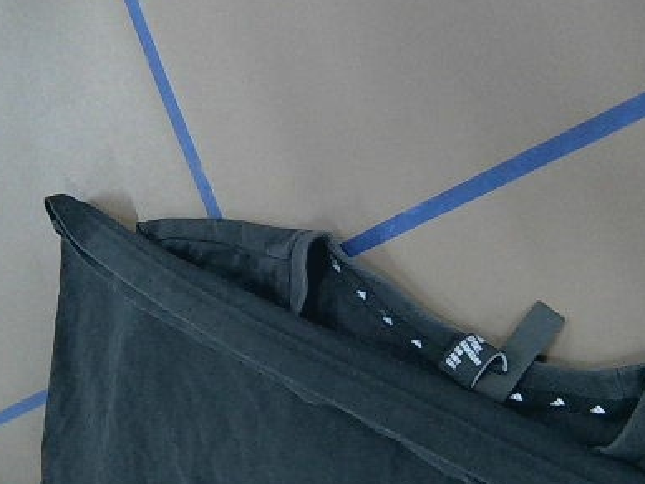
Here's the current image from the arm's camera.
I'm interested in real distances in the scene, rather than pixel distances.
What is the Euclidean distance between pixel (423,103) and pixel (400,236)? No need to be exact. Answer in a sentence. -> A straight line from pixel (423,103) to pixel (400,236) would be 7 centimeters long.
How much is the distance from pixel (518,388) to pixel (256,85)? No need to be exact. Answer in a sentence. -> The direct distance between pixel (518,388) and pixel (256,85) works out to 22 centimeters.
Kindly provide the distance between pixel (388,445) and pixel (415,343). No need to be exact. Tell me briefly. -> From pixel (388,445) to pixel (415,343) it is 6 centimeters.
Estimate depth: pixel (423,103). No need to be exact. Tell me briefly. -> The camera's distance to pixel (423,103) comes out to 38 centimeters.
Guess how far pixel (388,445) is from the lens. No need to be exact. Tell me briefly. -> The z-distance from the camera to pixel (388,445) is 40 centimeters.
